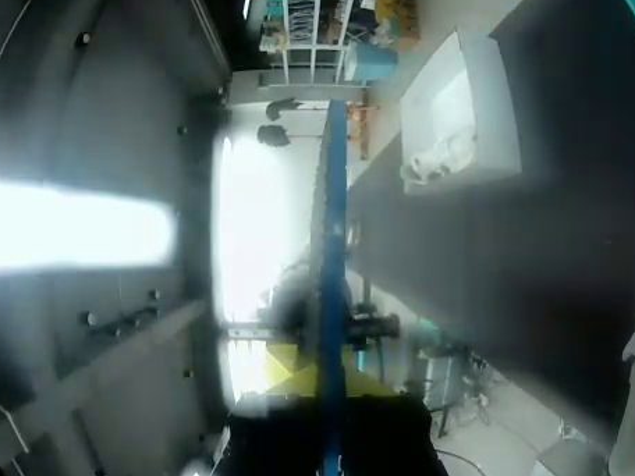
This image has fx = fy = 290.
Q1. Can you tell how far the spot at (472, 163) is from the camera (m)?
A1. The depth is 0.421 meters.

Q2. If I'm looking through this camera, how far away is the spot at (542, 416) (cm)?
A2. Depth: 92.5 centimeters.

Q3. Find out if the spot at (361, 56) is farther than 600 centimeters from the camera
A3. Nope

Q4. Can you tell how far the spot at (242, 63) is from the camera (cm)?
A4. Its depth is about 474.7 centimeters.

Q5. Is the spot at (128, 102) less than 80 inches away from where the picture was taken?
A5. Nope

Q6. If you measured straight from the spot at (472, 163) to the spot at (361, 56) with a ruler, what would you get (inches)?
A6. About 134.5 inches, straight-line.

